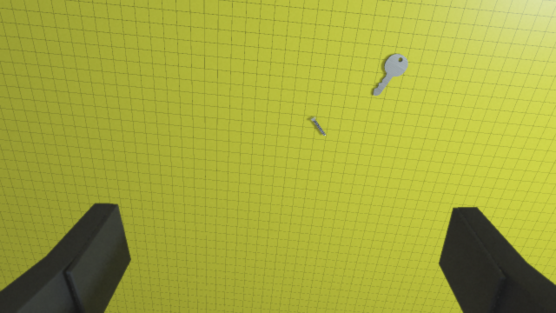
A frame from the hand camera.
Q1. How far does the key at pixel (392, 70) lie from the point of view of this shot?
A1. 334 millimetres

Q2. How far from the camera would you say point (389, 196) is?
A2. 400 millimetres

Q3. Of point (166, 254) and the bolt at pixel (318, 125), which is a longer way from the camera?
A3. point (166, 254)

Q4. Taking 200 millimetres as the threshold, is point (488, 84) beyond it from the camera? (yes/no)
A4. yes

